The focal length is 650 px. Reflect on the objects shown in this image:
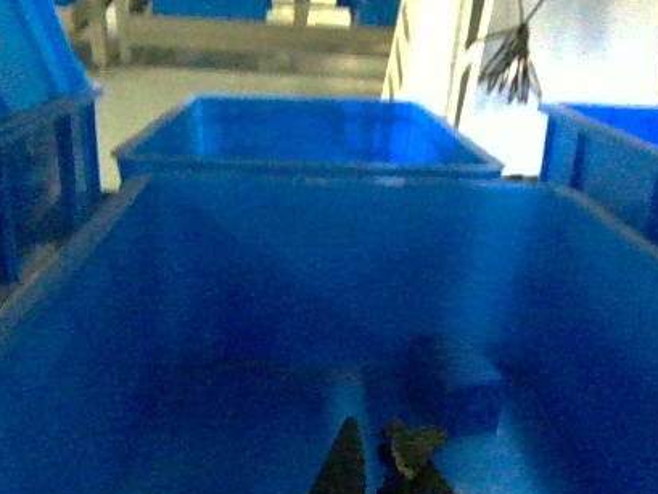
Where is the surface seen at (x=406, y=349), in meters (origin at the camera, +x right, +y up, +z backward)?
(0.062, -0.084, -0.520)

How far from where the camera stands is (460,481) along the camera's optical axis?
404 mm

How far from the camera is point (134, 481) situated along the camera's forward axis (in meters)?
0.388

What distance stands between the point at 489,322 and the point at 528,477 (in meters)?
0.134

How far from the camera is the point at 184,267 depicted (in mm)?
486

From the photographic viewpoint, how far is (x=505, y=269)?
1.637 ft

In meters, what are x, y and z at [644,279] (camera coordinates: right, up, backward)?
(0.173, -0.018, -0.357)

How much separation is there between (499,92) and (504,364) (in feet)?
2.415

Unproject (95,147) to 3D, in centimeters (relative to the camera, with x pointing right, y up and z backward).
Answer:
(-30.7, 13.0, -86.6)

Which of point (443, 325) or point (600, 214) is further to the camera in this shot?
point (443, 325)

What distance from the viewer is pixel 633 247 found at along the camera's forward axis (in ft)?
1.225

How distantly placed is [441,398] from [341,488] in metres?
0.373

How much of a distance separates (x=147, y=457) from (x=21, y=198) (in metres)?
0.366

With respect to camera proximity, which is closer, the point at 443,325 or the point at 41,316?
the point at 41,316

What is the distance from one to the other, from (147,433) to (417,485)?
388mm

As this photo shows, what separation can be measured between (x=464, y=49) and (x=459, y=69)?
0.035m

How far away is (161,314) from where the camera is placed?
483 millimetres

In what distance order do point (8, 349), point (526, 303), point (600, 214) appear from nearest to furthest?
1. point (8, 349)
2. point (600, 214)
3. point (526, 303)

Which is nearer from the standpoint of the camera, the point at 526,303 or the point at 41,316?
the point at 41,316

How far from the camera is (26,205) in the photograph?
67.0 cm

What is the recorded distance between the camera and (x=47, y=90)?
72.5cm

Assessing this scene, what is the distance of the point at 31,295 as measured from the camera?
0.891 ft

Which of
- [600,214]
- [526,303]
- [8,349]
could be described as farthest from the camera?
[526,303]
